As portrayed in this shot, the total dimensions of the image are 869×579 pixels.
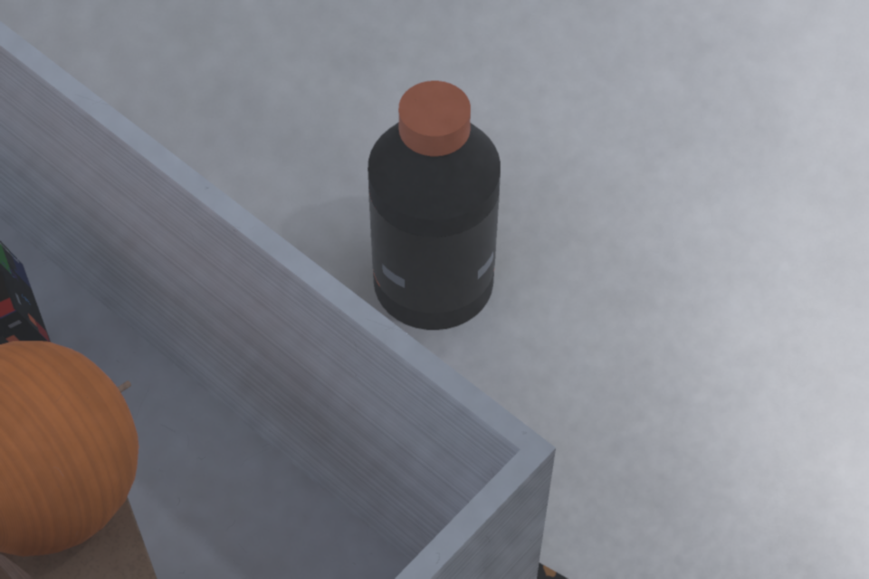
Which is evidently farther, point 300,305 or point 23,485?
point 300,305

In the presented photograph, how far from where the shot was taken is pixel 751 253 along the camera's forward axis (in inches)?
29.88

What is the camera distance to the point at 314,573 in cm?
66.0

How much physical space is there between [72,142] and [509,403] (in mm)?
230

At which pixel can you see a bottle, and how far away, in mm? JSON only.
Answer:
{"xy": [434, 210], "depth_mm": 659}

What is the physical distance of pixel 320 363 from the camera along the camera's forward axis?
0.583 meters

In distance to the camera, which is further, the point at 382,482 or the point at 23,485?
the point at 382,482

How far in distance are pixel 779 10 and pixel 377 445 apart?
390 mm

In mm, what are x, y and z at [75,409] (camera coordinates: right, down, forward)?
(-123, 41, 535)

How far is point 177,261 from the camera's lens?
2.039ft

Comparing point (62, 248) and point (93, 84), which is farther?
point (93, 84)

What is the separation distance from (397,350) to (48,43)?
15.49 inches

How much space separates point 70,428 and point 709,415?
30.6 centimetres

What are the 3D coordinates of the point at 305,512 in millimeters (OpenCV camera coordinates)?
(-56, 97, 676)

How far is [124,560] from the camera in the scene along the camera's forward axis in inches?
22.77

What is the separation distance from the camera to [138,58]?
0.827 metres

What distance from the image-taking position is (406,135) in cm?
64.4

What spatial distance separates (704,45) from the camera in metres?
0.834
